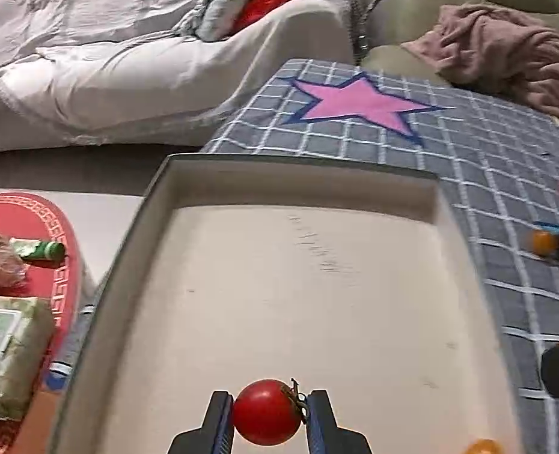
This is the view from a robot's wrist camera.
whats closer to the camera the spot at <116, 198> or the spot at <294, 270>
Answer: spot at <294, 270>
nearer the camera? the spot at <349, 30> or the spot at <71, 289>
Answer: spot at <71, 289>
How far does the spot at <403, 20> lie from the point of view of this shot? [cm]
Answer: 117.7
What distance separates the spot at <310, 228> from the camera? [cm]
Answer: 26.1
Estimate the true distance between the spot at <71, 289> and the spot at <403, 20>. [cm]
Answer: 134.9
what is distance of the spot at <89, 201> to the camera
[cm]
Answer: 122.2
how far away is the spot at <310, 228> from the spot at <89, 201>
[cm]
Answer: 119.6
